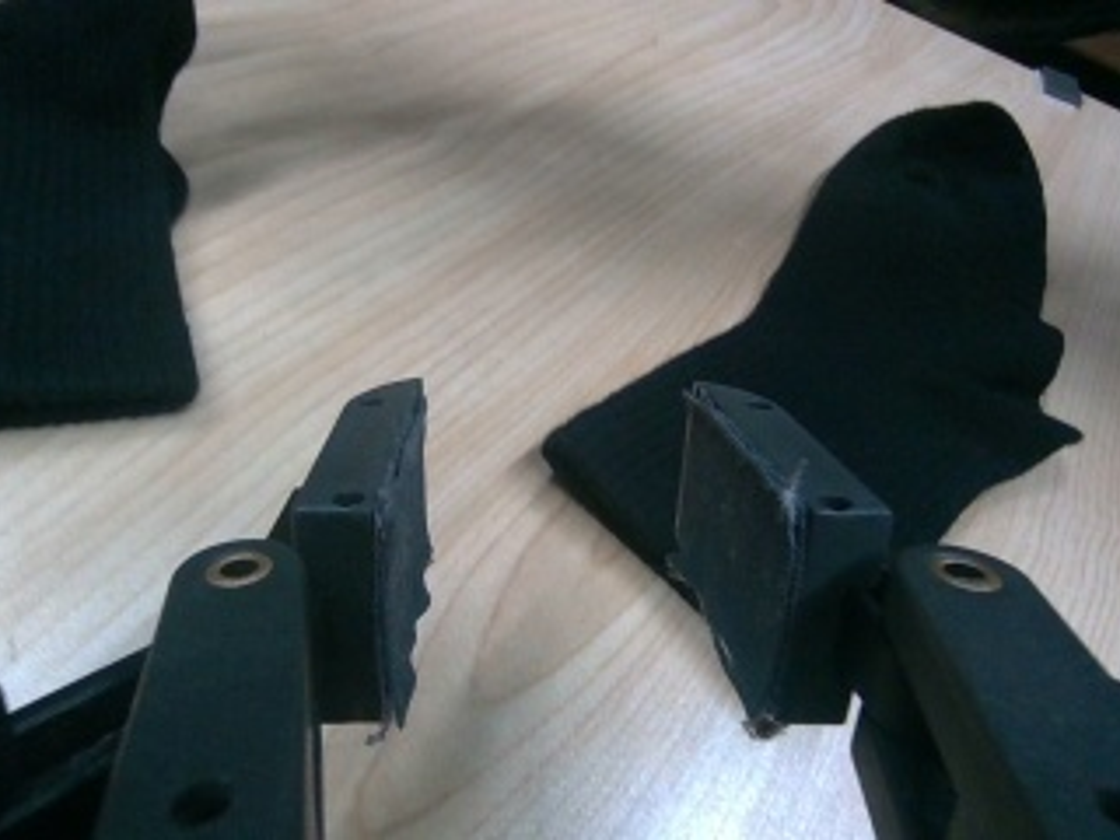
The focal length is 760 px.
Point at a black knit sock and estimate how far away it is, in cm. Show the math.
Position in the image: (897, 344)
Opposite edges: (772, 284), (971, 496)
Size in the image = sqrt((971 - 772)^2 + (496 - 284)^2) = 291 px
Physical size ≈ 8.2 cm
Depth = focal length * physical size / size in the image = 760 * 8.2 / 291 = 21.4 cm
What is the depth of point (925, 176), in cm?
28.7
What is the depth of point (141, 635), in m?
0.128
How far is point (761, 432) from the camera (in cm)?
9.0
